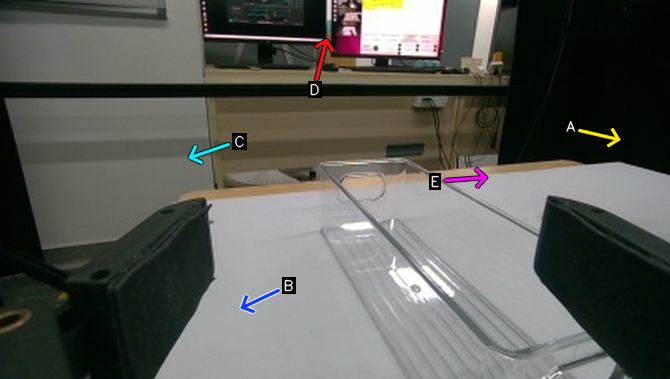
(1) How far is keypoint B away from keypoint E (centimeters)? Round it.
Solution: My estimate is 45 cm.
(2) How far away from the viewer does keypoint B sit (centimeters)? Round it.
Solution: Depth: 25 cm.
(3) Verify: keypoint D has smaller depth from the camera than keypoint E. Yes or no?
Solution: no
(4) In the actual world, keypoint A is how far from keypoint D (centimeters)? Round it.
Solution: Somewhere around 134 cm.
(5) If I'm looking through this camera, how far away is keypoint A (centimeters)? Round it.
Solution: It's roughly 126 cm from the lens.
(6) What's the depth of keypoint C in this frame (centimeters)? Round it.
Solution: Depth: 137 cm.
